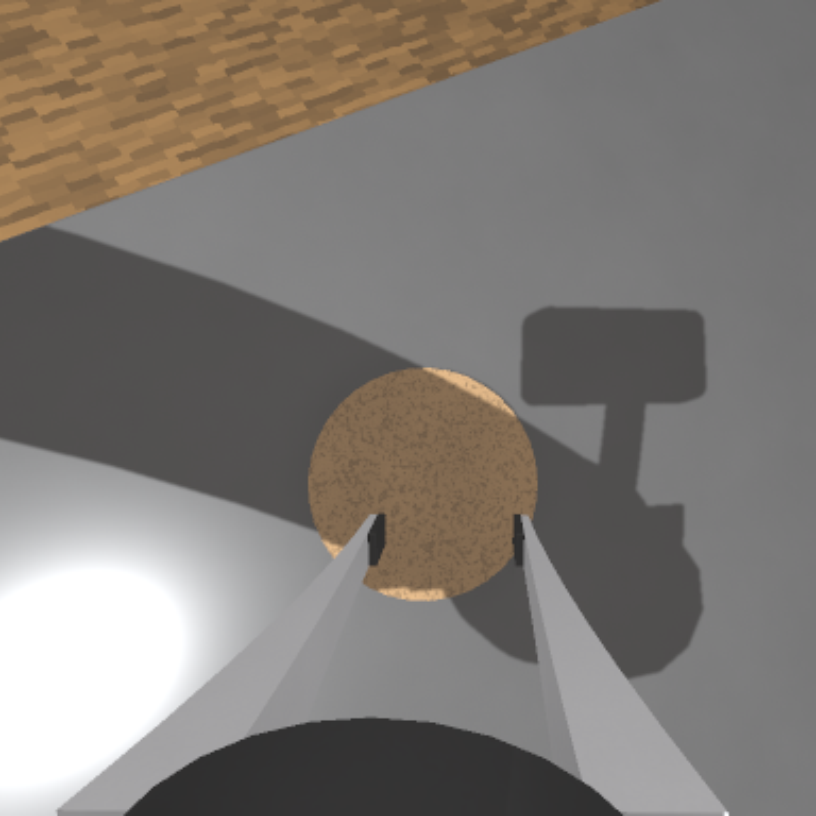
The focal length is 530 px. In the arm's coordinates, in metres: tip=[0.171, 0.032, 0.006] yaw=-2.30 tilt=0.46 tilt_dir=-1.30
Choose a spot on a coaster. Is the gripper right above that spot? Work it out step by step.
Coaster: at (423, 481)
Going straight down, the gripper lands at: (432, 526)
Error right in the picture ≈ -0.003 m
Error up in the picture ≈ 0.017 m
Picture right, in the arm's axes = (cos(yaw), sin(yaw)) = (cos(-2.30), sin(-2.30)) = (-0.666, -0.746)
Picture up, in the arm's axes = (-sin(yaw), cos(yaw)) = (0.746, -0.666)
Move = error right × picture right + error up × picture up = -0.003 × (-0.666, -0.746) + 0.017 × (0.746, -0.666) = (0.015, -0.009) m
Goal = tip + move = (0.171, 0.032) + (0.015, -0.009) = (0.186, 0.023) m
Length of the move = √(0.015² + (-0.009)²) = 0.017 m
Lined up (within 0.02 m)? 0.017 < 0.02, so yes
